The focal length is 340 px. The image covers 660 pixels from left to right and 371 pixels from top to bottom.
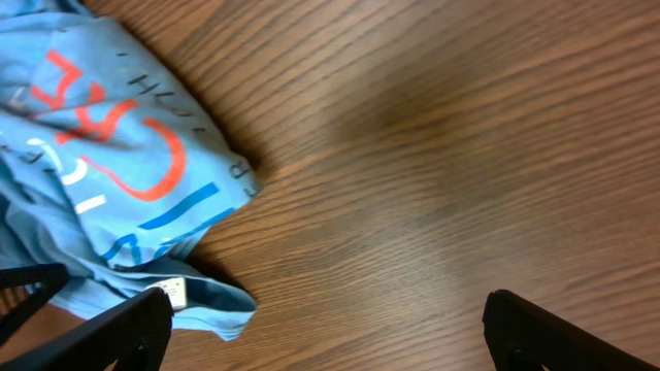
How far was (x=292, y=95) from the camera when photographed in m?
0.233

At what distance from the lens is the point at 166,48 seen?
0.776 feet

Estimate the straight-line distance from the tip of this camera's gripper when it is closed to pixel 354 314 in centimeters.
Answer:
21.3

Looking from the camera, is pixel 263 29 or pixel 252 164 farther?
pixel 252 164

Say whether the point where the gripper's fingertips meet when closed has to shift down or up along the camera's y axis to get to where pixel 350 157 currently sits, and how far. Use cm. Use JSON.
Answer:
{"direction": "up", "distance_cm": 5.4}

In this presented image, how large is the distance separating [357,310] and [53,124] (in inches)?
10.65

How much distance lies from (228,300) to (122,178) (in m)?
0.138

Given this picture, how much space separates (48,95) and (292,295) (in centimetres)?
23.8

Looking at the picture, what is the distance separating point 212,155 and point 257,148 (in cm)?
4.0

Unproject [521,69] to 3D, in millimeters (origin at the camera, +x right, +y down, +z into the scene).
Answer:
(119, -70, 204)

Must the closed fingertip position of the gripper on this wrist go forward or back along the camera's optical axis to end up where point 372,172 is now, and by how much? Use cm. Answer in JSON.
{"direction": "forward", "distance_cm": 14.8}

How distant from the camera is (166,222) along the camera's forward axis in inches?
9.02

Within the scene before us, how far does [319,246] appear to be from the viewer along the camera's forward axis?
10.74 inches

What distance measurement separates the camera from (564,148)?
215 millimetres

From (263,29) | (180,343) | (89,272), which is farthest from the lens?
(180,343)

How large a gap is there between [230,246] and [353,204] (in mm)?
115

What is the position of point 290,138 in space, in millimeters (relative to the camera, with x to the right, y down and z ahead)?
(-27, -33, 245)

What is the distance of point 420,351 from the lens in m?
0.293

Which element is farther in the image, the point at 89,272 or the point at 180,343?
the point at 180,343

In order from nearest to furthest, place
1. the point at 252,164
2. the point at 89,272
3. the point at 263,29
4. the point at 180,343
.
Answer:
the point at 263,29
the point at 252,164
the point at 89,272
the point at 180,343

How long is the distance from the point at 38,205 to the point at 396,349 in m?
0.326

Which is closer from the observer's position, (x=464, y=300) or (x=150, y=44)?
(x=150, y=44)

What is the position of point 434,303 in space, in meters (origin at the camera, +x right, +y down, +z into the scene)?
(0.088, 0.098, 0.273)

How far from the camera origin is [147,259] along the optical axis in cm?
25.6

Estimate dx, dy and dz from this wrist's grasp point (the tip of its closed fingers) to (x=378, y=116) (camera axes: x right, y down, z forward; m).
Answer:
(0.036, -0.081, 0.133)

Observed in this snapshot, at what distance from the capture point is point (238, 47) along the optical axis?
22.8 cm

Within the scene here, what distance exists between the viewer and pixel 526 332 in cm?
7.6
